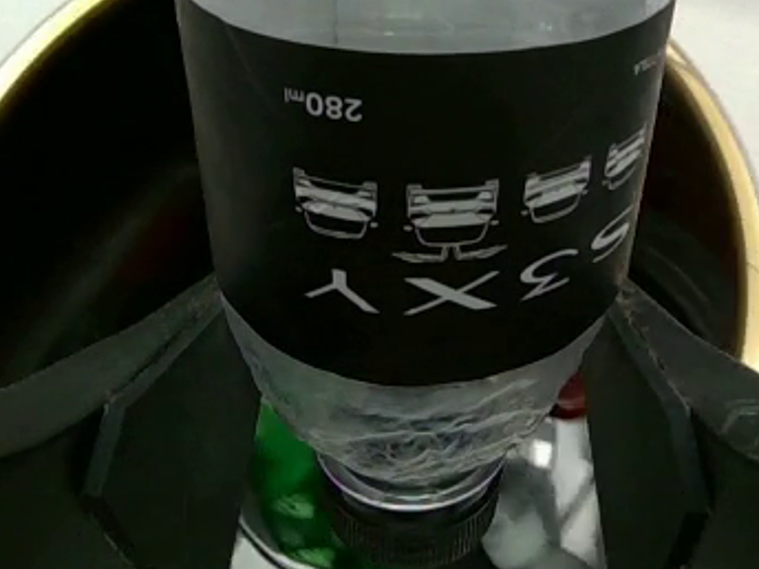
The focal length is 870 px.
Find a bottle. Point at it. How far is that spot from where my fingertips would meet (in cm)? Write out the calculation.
Where the fingertips would meet: pixel (424, 282), depth ≈ 14.9 cm
Bottle: pixel (396, 221), depth ≈ 9.4 cm
Forward = object depth - fingertip depth = 9.4 - 14.9 = -5.5 cm
Right of the fingertips ≈ -0.1 cm
Down from the fingertips ≈ -1.3 cm
Straight-line distance = √(forward² + right² + down²) = √((-5.5)² + (-0.1)² + (-1.3)²) = 5.7 cm
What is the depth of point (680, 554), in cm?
7.9
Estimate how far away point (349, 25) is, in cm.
8.4
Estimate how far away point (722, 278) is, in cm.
22.8
